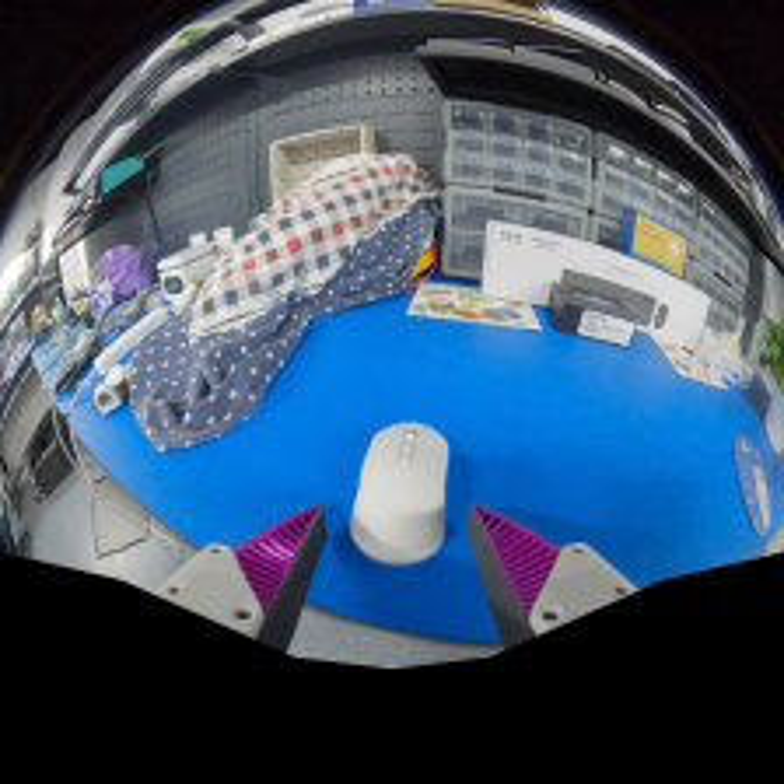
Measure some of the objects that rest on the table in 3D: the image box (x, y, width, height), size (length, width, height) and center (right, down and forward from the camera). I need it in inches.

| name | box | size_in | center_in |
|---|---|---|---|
| white computer mouse | [350, 424, 98, 140] | [4.2, 2.4, 1.2] | [0.3, 2.7, 8.3] |

